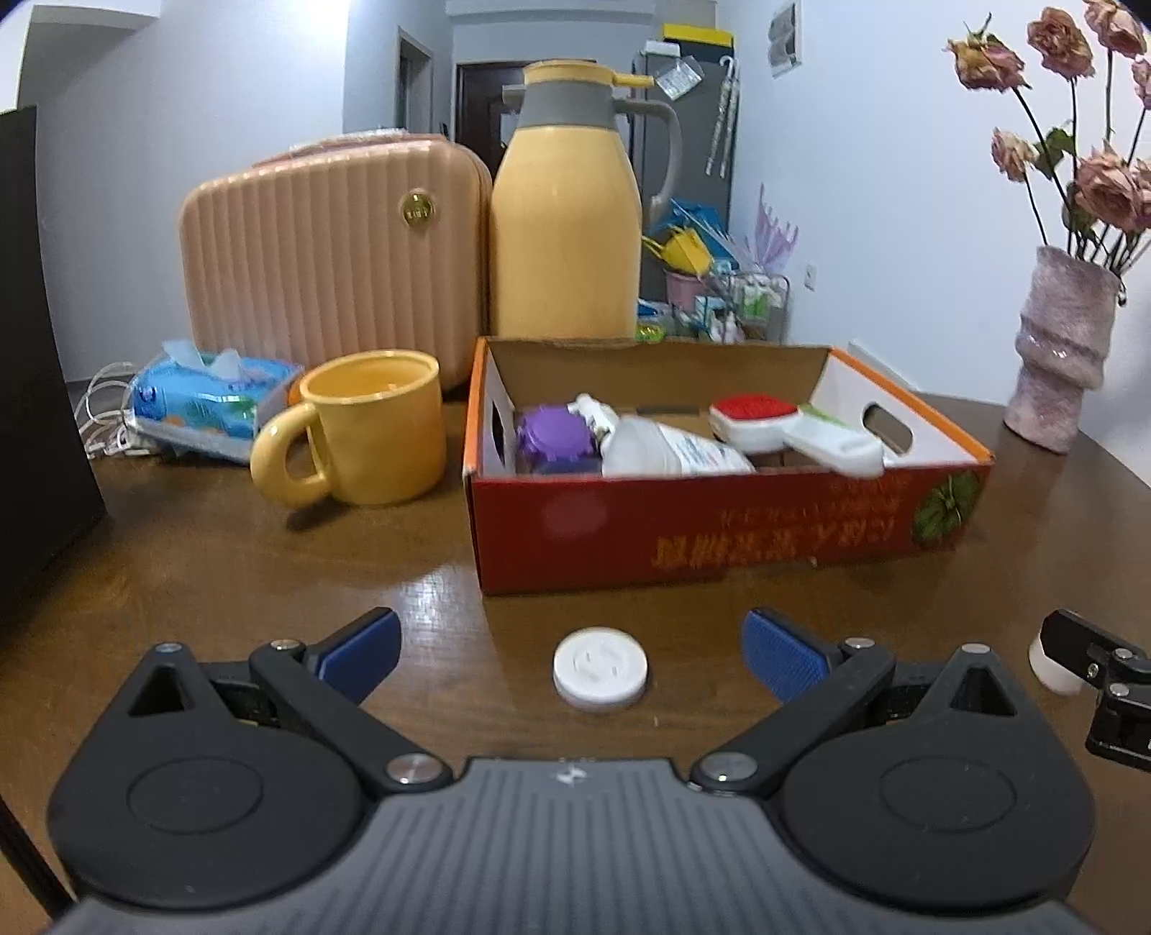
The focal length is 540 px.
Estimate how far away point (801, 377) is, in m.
0.48
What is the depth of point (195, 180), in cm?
207.1
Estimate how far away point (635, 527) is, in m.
0.26
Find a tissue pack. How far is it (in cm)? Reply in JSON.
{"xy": [211, 395], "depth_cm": 34.9}
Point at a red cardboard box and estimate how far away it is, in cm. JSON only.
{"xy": [719, 536], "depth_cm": 26.7}
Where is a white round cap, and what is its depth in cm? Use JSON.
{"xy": [601, 669], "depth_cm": 22.2}
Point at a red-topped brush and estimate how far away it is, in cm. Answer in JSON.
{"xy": [791, 429], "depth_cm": 31.9}
